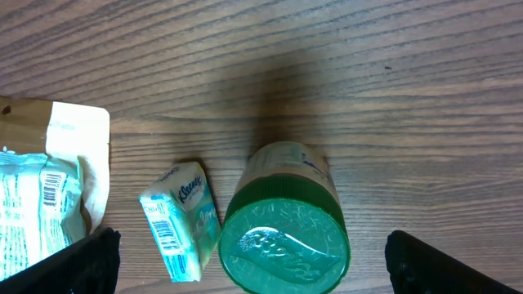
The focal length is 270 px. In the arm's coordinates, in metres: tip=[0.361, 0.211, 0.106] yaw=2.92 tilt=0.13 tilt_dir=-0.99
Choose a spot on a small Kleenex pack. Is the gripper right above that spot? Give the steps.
Small Kleenex pack: pixel (178, 219)
Spot straight below the gripper: (264, 199)
Error right in the image ≈ -0.057 m
Error up in the image ≈ -0.037 m
Image right, in the arm's axes = (cos(yaw), sin(yaw)) = (cos(2.92), sin(2.92)) = (-0.976, 0.220)
Image up, in the arm's axes = (-sin(yaw), cos(yaw)) = (-0.220, -0.976)
Move = error right × image right + error up × image up = -0.057 × (-0.976, 0.220) + (-0.037) × (-0.220, -0.976) = (0.064, 0.024) m
Goal = tip + move = (0.361, 0.211) + (0.064, 0.024) = (0.425, 0.235) m
Distance to move = √(0.064² + 0.024²) = 0.068 m
Lined up (within 0.02 m)? 0.068 ≥ 0.02, so no
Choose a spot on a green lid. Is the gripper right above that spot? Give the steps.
Green lid: pixel (284, 233)
Spot straight below the gripper: (264, 199)
Error right in the image ≈ 0.010 m
Error up in the image ≈ -0.015 m
Image right, in the arm's axes = (cos(yaw), sin(yaw)) = (cos(2.92), sin(2.92)) = (-0.976, 0.220)
Image up, in the arm's axes = (-sin(yaw), cos(yaw)) = (-0.220, -0.976)
Move = error right × image right + error up × image up = 0.010 × (-0.976, 0.220) + (-0.015) × (-0.220, -0.976) = (-0.006, 0.017) m
Goal = tip + move = (0.361, 0.211) + (-0.006, 0.017) = (0.355, 0.228) m
Distance to move = √((-0.006)² + 0.017²) = 0.018 m
Lined up (within 0.02 m)? 0.018 < 0.02, so yes
